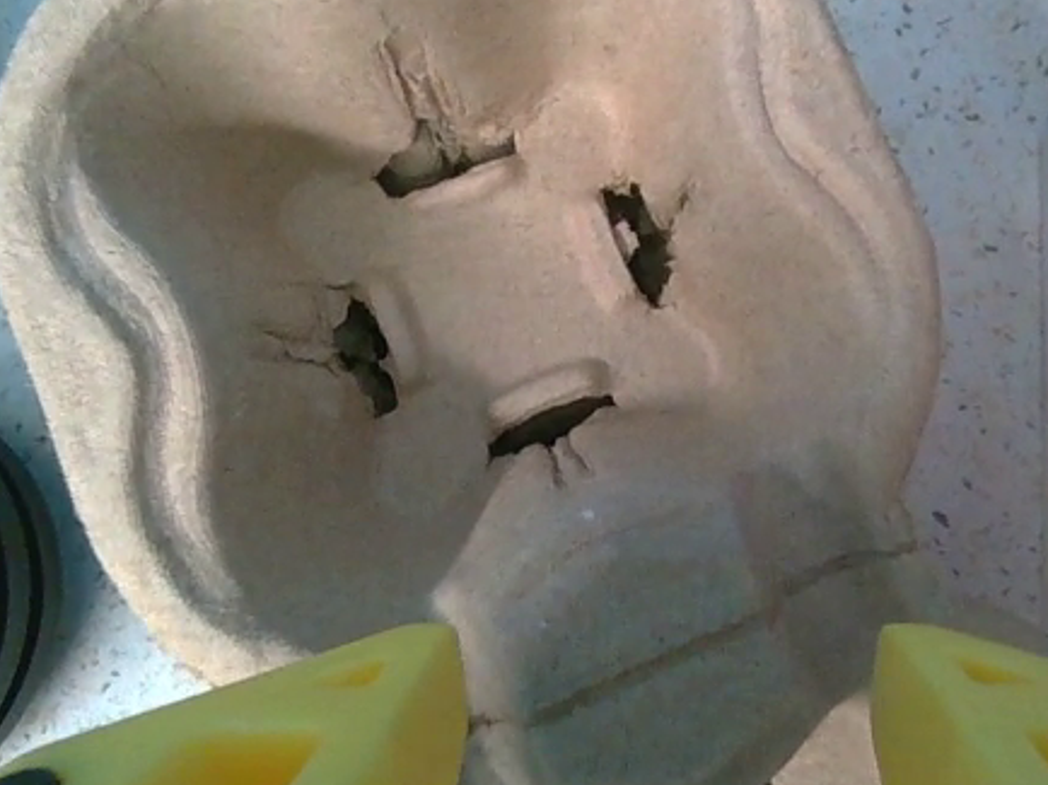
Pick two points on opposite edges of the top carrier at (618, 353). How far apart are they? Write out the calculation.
Actual size ≈ 10.7 cm
Edges: (33, 374), (938, 343)
Size in pixels = √((938 − 33)² + (374 − 343)²) = 906 px
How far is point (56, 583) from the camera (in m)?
0.193
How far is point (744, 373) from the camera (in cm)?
13.6
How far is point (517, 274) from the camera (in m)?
0.156
